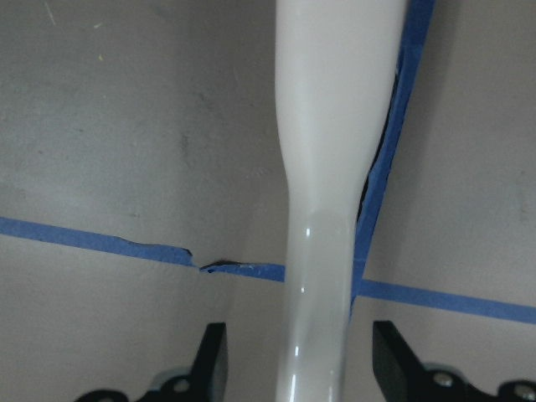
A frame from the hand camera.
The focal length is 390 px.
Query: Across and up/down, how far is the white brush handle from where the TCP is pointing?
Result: 8 millimetres to the right / 109 millimetres up
